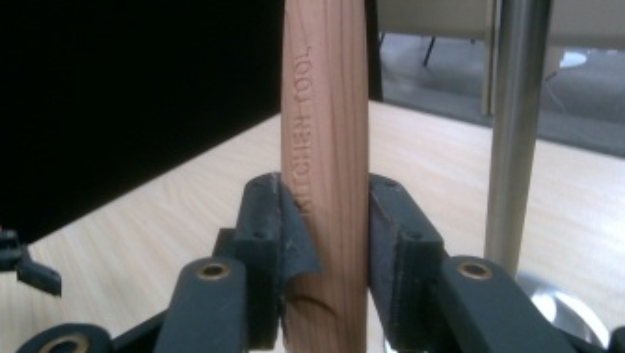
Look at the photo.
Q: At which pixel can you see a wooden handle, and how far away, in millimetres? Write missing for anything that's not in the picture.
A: x=326, y=142, 92 millimetres
